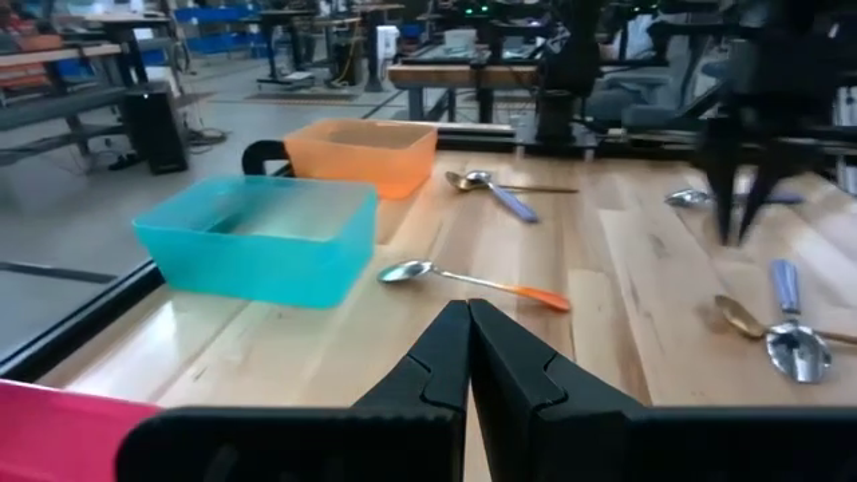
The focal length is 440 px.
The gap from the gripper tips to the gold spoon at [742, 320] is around 31.2 cm.
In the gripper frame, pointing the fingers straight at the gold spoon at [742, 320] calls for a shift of 22.4 cm right and 10.9 cm down.
